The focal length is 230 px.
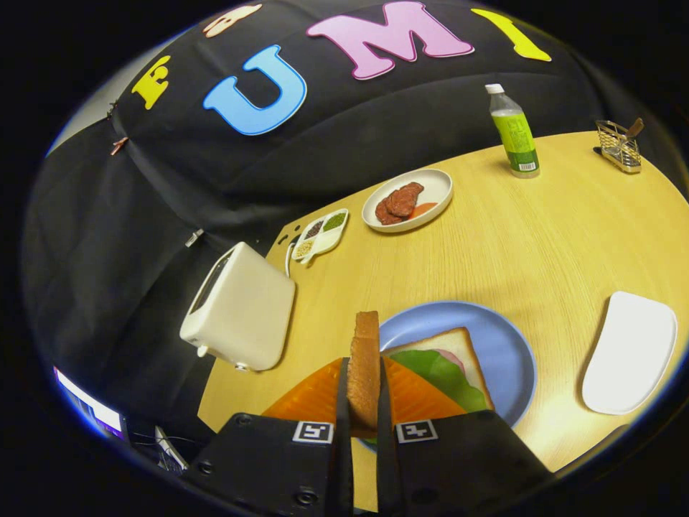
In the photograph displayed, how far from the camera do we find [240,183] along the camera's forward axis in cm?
78.4

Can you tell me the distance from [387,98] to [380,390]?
66.8 centimetres

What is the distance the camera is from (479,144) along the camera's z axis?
1.633ft

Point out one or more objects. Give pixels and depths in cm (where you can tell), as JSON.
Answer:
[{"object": "small divided dish", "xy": [320, 233], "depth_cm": 58.8}, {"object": "blue plate", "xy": [510, 345], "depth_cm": 17.2}, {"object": "white toaster", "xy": [241, 309], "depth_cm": 33.1}, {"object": "wire rack", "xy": [618, 146]}, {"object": "empty white tray", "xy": [629, 351]}, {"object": "orange mat", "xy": [417, 398], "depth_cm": 8.8}]

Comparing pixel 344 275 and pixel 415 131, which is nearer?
pixel 344 275

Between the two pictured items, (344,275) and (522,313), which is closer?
(522,313)

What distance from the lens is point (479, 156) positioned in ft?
1.525

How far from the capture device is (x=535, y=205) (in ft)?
0.906

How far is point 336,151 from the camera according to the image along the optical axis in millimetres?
633

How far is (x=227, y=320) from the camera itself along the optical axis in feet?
0.992

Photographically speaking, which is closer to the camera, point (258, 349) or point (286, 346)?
point (258, 349)

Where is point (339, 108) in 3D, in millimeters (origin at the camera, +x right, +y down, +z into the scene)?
(-26, -466, 515)

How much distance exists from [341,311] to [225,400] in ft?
1.167

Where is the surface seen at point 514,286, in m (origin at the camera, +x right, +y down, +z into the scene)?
(0.203, 0.036, 0.228)

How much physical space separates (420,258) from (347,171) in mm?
465

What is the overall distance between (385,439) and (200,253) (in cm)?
110.1

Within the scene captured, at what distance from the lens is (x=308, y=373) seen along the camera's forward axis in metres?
0.311

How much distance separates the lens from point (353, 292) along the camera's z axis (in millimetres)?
383
